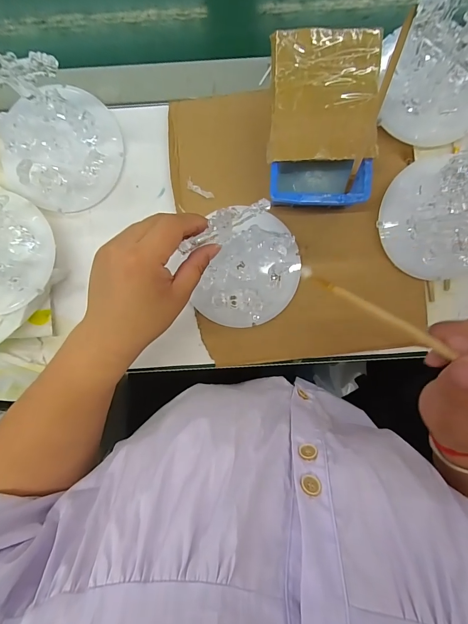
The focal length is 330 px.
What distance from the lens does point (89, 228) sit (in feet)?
1.213

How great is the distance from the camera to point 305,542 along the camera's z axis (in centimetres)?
18.5

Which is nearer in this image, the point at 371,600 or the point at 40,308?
the point at 371,600

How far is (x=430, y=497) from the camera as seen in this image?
0.218 m

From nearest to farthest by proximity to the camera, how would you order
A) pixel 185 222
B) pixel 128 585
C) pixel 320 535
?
1. pixel 128 585
2. pixel 320 535
3. pixel 185 222

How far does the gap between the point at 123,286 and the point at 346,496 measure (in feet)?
0.667

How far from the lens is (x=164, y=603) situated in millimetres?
159

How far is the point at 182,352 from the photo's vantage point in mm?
380

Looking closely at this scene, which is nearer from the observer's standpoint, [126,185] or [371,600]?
[371,600]

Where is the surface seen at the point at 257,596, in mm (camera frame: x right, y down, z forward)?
(12, 145, 168)

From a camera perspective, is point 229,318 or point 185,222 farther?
point 229,318

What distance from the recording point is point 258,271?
35.6cm

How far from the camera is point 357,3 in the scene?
0.364 m

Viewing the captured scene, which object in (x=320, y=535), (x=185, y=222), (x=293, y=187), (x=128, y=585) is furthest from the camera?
(x=293, y=187)

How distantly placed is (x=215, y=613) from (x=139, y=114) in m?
0.424

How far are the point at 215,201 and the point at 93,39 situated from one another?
230mm

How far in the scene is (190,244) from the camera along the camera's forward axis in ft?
0.908

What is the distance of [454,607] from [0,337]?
1.355 ft

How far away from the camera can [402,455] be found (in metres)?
0.242

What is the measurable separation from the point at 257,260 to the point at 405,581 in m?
0.274

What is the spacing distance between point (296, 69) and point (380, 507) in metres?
0.355

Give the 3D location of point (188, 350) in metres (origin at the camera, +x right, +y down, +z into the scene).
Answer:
(-0.052, 0.045, 0.380)

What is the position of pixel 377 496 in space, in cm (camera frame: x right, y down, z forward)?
(9.1, 11.7, 20.9)
